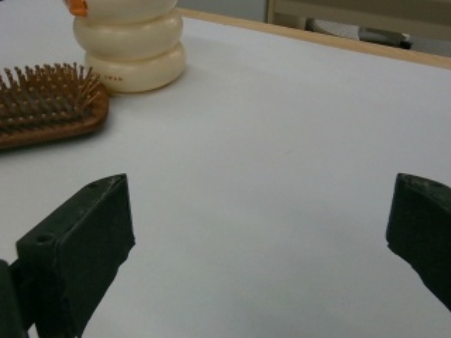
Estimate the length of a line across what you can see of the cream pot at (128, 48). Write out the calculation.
Real span ≈ 9.4 cm
Opposite edges: (81, 46), (182, 46)
Span in the image = 182 - 81 = 101 px
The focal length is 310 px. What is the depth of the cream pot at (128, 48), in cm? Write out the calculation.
Distance = focal length · real span / span in the image = 310 · 9.4 / 101 = 28.9 cm
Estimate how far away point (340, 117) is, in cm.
27.2
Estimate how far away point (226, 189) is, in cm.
20.8
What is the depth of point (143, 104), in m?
0.287
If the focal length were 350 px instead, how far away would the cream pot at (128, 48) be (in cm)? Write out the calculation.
Distance = focal length · real span / span in the image = 350 · 9.4 / 101 = 32.6 cm
